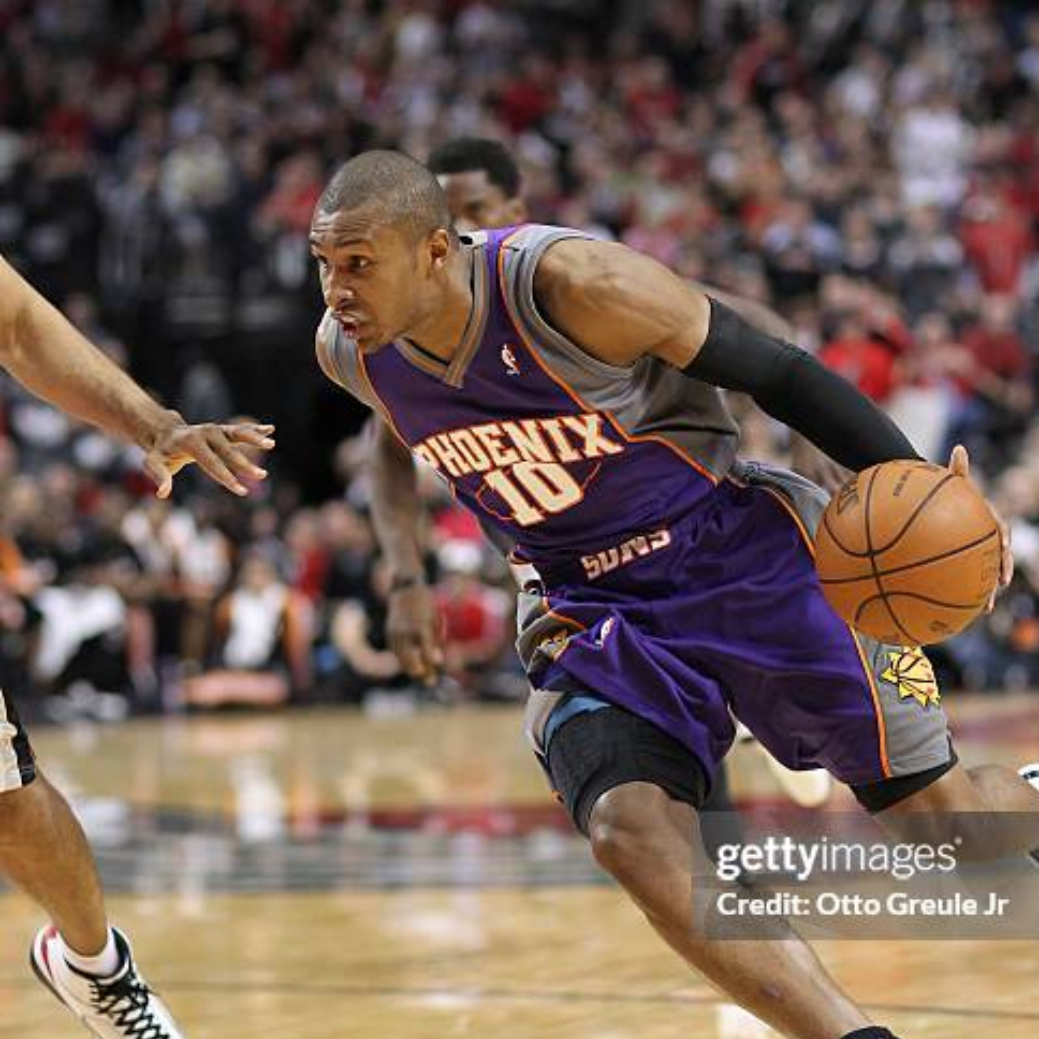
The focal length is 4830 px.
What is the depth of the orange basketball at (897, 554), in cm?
784.4
